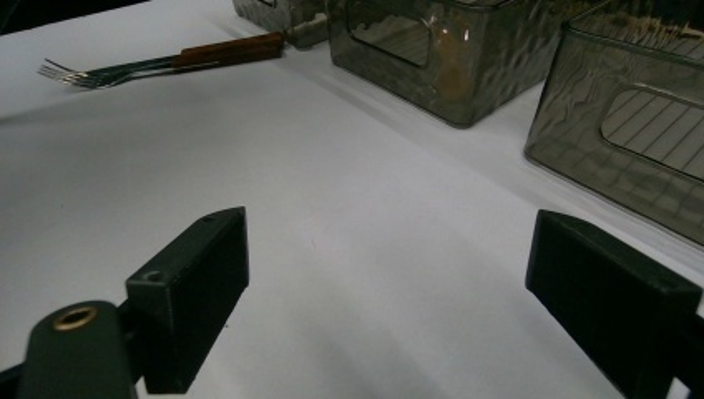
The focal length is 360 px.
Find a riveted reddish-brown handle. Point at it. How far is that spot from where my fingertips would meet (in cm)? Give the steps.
Where the fingertips would meet: pixel (380, 220), depth ≈ 11.2 cm
Riveted reddish-brown handle: pixel (259, 47), depth ≈ 33.4 cm
Forward = object depth − fingertip depth = 33.4 − 11.2 = 22.2 cm
Right of the fingertips ≈ -9.4 cm
Down from the fingertips ≈ -14.8 cm
Distance = √(forward² + right² + down²) = √(22.2² + (-9.4)² + (-14.8)²) = 28.3 cm
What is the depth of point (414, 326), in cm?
15.0
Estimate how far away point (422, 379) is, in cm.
13.5
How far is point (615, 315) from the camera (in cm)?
6.9
